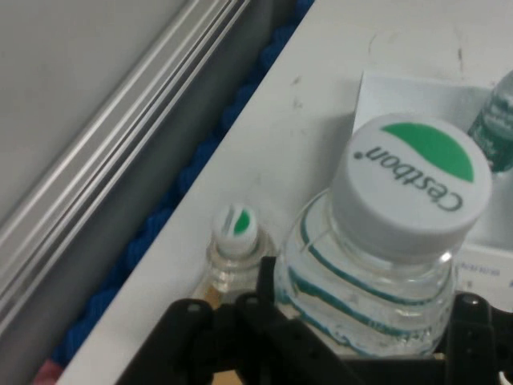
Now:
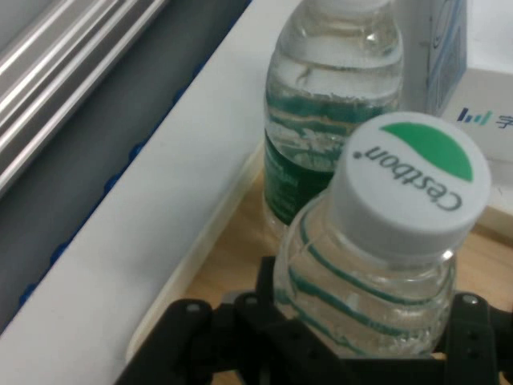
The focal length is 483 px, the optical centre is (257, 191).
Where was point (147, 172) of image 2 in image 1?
[155, 263]
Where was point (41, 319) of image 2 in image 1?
[91, 361]
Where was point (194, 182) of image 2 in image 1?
[184, 271]
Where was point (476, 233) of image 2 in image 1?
hidden
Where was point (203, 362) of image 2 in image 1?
on the gripper
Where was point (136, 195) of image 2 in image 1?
[148, 279]
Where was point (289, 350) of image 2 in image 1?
on the gripper
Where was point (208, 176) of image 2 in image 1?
[193, 266]
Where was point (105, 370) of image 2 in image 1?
out of view
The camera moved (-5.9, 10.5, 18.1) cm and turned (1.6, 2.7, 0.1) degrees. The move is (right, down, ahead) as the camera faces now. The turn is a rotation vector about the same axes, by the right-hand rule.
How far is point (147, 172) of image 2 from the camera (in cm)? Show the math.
In image 1: (155, 263)
Lens distortion: small
Without the rotation = (155, 263) rotated by (-1.6, -2.7, -0.1) degrees = (131, 278)
Disparity in y = 278 - 172 = 106 px
Pixels from centre = 278 - 191 = 87 px
Depth = (focal length · move down - pixels from centre · move ahead) / disparity = (483 · 10.5 - 87 · 18.1) / 106 = (5071.5 - 1574.7) / 106 = 3496.8 / 106 = 33.0 cm
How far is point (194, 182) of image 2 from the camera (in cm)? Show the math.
In image 1: (184, 271)
Lens distortion: small
Without the rotation = (184, 271) rotated by (-1.6, -2.7, -0.1) degrees = (160, 286)
Disparity in y = 286 - 182 = 104 px
Pixels from centre = 286 - 191 = 95 px
Depth = (focal length · move down - pixels from centre · move ahead) / disparity = (483 · 10.5 - 95 · 18.1) / 104 = (5071.5 - 1719.5) / 104 = 3352 / 104 = 32.2 cm
